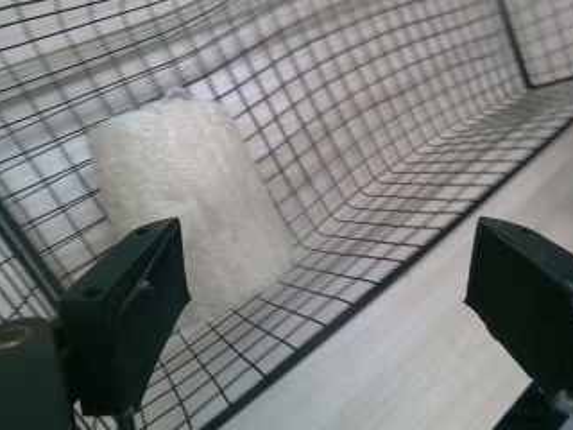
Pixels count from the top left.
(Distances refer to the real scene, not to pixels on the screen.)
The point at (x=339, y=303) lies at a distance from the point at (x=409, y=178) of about 9.6 centimeters.
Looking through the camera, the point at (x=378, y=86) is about 24.8 centimeters away.
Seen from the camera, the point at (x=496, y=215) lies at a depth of 30.0 centimeters.
